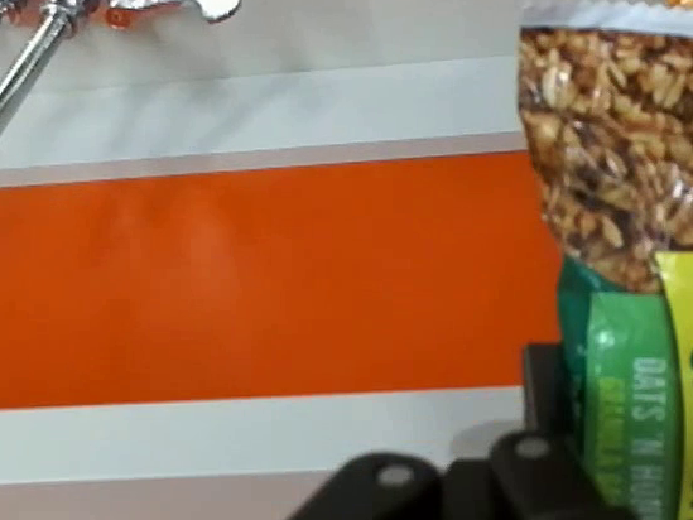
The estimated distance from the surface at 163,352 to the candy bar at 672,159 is 0.50 m.
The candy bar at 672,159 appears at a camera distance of 0.14 m.
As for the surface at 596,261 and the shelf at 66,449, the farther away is the shelf at 66,449.
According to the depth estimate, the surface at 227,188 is 0.71 m from the camera.
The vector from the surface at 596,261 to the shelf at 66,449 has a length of 0.19 m.
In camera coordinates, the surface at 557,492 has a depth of 0.11 m.
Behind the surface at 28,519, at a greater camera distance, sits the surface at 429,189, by 0.38 m.
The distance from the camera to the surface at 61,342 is 0.63 m.
